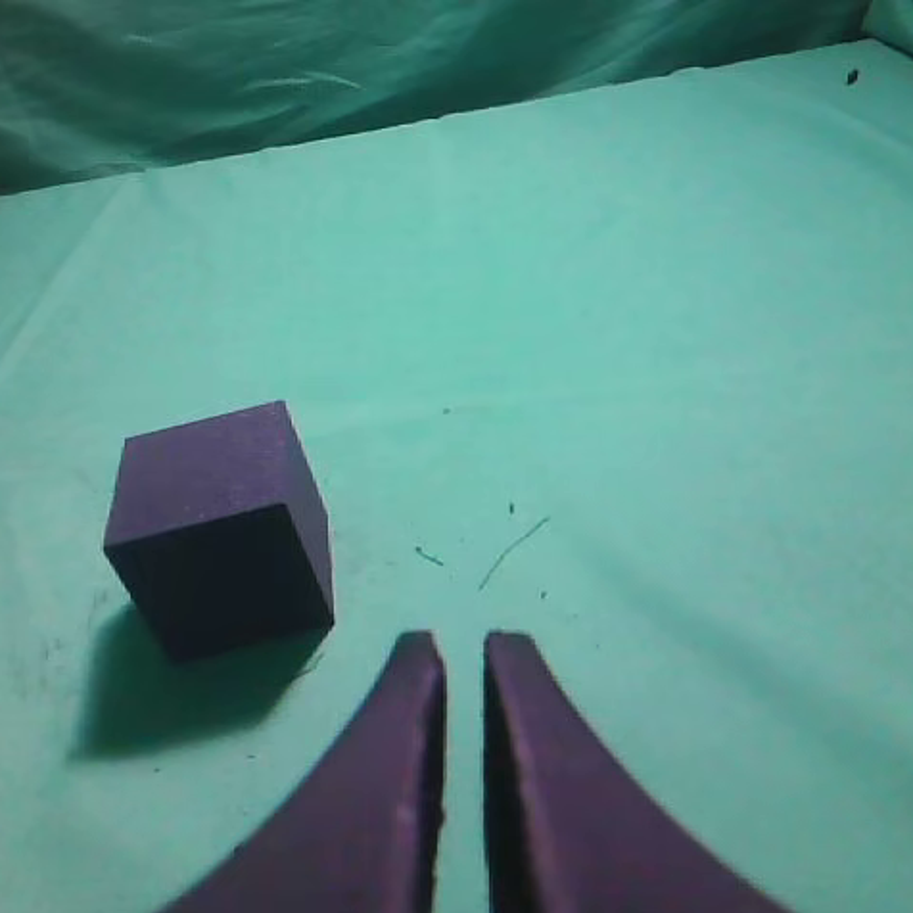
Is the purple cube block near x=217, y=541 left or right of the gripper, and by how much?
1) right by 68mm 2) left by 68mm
2)
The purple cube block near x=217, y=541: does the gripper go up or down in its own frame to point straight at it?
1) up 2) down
2)
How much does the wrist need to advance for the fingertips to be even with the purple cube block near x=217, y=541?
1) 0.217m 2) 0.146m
2)
